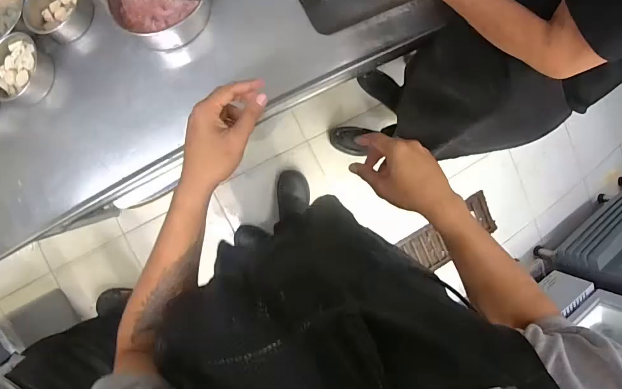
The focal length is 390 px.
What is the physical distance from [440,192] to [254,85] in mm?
257

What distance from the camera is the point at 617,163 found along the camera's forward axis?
1.75 metres

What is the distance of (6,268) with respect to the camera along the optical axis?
55.47 inches

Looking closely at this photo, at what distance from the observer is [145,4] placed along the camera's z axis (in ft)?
1.88

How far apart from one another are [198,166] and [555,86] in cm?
54.0

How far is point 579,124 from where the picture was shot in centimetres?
163.7

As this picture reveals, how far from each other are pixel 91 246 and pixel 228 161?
51.50 inches

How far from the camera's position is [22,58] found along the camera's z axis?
0.53 metres

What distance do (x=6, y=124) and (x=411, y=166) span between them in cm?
77.7

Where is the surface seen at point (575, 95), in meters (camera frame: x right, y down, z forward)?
(0.439, -0.153, 0.523)

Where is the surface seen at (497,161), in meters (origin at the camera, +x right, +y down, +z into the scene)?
(0.817, -0.130, 1.571)

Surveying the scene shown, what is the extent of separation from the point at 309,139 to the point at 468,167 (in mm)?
677

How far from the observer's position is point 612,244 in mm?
1248

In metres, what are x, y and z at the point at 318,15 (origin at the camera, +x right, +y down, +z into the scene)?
(0.020, -0.463, 0.939)

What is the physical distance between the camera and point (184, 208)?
407 mm

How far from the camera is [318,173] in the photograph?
1.49 m

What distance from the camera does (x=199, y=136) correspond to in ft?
1.32
